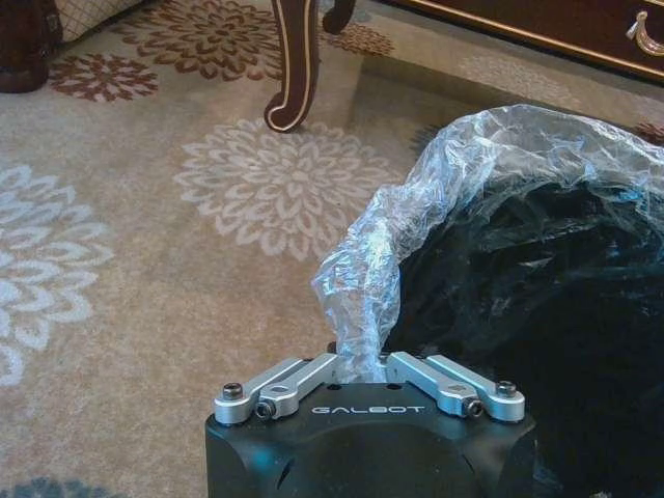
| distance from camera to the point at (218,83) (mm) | 998 |
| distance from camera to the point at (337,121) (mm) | 998 |
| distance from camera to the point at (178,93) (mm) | 929 |
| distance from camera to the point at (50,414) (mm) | 437 |
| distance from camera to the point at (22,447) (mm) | 412 |
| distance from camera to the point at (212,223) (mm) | 678 |
